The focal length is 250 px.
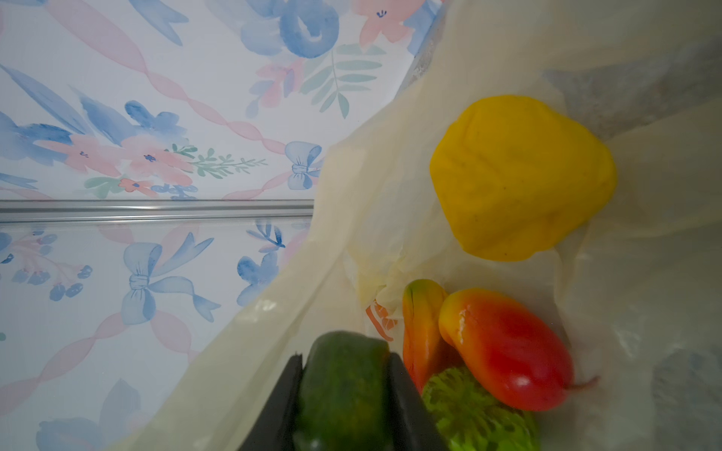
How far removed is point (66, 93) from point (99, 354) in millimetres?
360

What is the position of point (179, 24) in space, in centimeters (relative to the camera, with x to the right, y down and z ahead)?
(-16.5, -18.7, 25.1)

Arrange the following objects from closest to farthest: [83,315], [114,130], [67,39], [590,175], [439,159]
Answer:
[590,175] < [439,159] < [67,39] < [114,130] < [83,315]

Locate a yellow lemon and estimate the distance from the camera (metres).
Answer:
[520, 175], 0.109 metres

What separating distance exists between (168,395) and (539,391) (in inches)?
19.94

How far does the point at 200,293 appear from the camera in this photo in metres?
0.479

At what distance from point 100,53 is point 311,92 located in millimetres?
223

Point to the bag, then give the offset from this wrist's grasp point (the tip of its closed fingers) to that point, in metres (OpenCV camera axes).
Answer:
(645, 293), offset (0.129, -0.024, 0.014)

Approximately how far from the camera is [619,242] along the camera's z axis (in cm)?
11.5

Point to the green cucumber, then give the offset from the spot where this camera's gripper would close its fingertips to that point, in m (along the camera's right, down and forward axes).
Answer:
(344, 379), offset (-0.001, -0.008, -0.021)

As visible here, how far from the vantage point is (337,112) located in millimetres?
365

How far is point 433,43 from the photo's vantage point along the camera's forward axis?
0.279 meters

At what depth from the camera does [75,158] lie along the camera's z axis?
1.245 feet

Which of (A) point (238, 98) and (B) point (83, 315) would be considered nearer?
(A) point (238, 98)

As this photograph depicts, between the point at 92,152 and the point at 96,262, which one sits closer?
the point at 92,152

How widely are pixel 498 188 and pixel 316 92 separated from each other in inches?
11.27

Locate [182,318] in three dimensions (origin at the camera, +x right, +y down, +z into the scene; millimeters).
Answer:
(-293, 156, 454)

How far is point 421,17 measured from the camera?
26.7cm

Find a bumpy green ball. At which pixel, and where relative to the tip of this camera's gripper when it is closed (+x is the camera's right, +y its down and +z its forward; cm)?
(472, 414), offset (7.4, 5.3, 5.3)

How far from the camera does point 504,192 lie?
113mm

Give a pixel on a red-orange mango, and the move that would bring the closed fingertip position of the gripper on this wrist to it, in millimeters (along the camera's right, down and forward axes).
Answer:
(508, 347), offset (85, 9, 38)

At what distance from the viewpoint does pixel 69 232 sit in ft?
1.506
